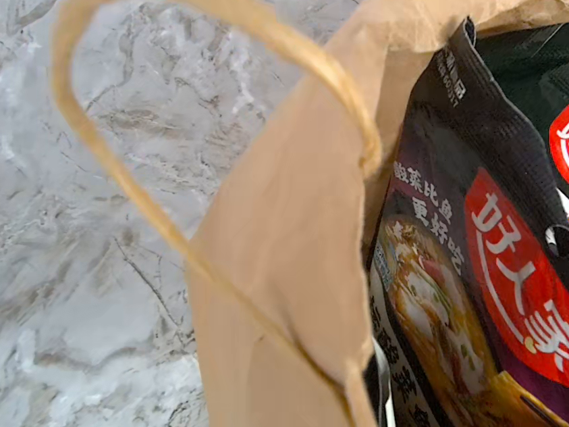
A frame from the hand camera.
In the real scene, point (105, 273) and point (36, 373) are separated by 7.9cm, point to point.
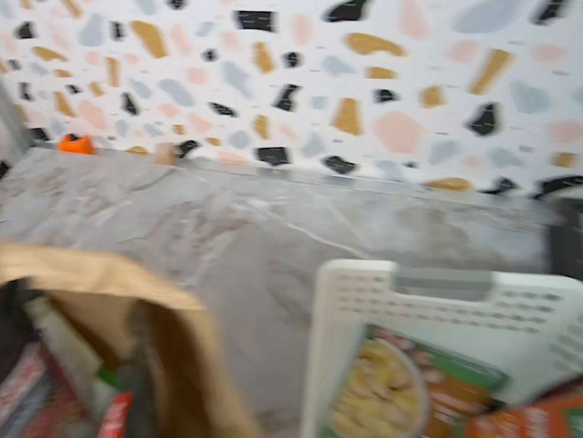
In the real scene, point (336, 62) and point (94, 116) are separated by 42.5cm, point to point.
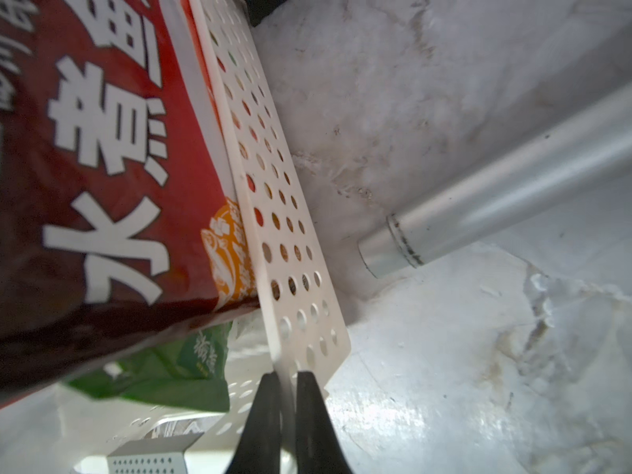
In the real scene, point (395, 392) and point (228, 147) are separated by 16.4cm, point to point.
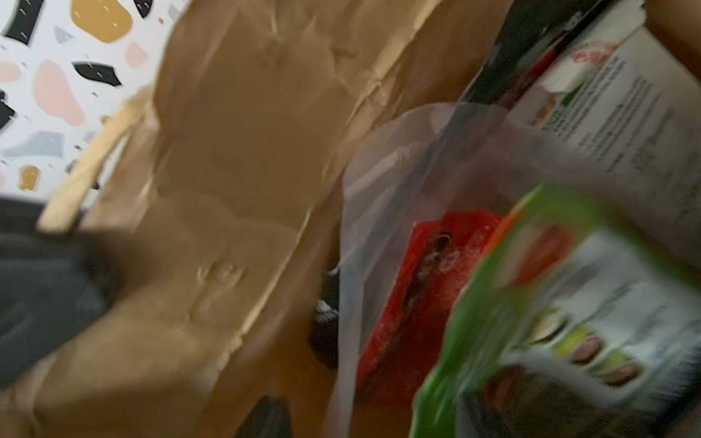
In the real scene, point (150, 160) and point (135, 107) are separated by 1.0cm, point to point.
